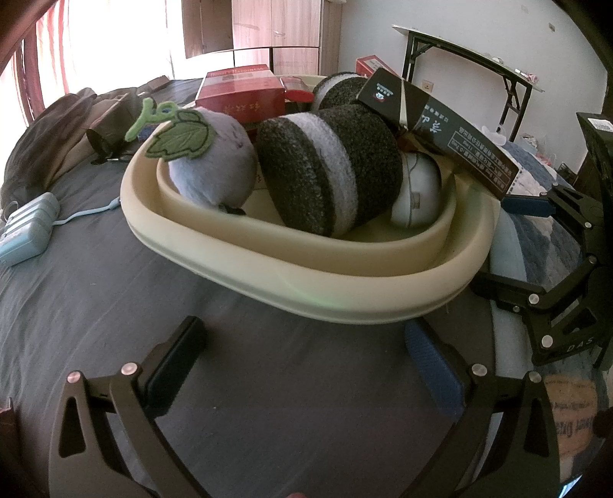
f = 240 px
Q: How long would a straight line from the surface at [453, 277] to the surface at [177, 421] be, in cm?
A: 13.4 centimetres
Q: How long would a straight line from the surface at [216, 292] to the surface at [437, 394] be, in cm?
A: 11.3 centimetres
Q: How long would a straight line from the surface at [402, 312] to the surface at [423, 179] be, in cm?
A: 7.0 centimetres
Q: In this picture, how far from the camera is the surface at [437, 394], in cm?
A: 6.6 centimetres
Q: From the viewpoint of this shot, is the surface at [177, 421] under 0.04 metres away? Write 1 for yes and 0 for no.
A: 0
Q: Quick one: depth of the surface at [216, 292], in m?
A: 0.116 metres
